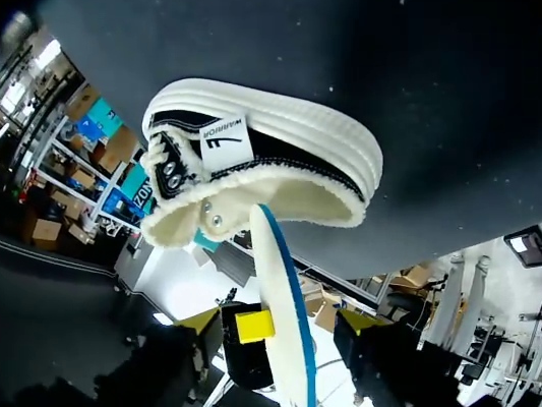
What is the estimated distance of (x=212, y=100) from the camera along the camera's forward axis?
0.147 m

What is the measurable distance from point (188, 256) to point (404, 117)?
13.470 ft

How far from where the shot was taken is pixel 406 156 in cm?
11.6

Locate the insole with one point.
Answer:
(288,314)

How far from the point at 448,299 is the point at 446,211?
1634 millimetres

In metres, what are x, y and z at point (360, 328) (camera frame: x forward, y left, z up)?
(0.069, -0.036, -0.049)

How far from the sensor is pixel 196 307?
338.4 centimetres

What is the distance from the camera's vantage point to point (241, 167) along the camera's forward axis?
125mm

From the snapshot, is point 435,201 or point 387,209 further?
point 387,209

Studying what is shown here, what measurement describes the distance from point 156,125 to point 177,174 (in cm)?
7.7

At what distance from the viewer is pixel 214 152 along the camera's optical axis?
0.132m

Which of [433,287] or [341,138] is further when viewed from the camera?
[433,287]

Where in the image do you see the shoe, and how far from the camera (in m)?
(262, 163), 0.121 m

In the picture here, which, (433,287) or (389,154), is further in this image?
(433,287)

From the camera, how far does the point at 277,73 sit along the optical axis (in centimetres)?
12.0

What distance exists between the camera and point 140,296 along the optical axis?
11.860ft

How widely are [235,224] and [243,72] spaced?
12.8 centimetres

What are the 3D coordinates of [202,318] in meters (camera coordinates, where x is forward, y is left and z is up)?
(0.080, 0.030, -0.050)

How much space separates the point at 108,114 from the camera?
1.022m
